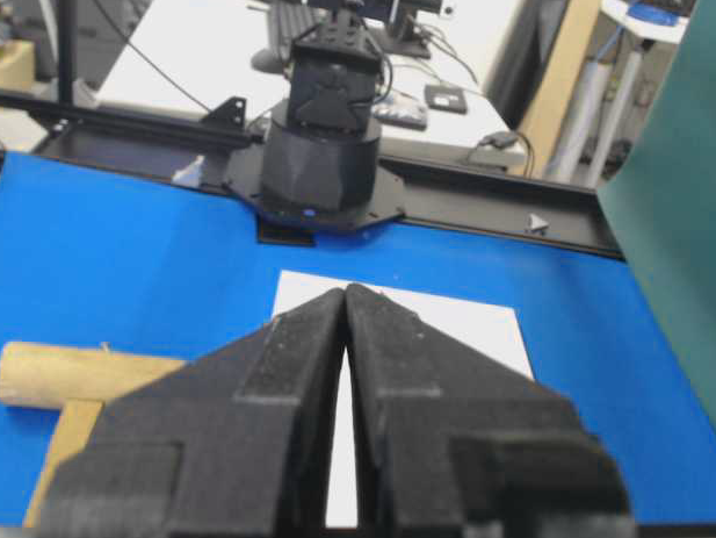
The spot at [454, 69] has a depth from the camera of 54.4 inches.
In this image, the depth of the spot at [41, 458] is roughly 17.9 inches.
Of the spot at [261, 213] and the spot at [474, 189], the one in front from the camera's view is the spot at [261, 213].
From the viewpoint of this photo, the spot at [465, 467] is 2.8 inches away.
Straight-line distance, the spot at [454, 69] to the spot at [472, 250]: 27.3 inches.
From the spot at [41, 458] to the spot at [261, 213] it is 13.3 inches.
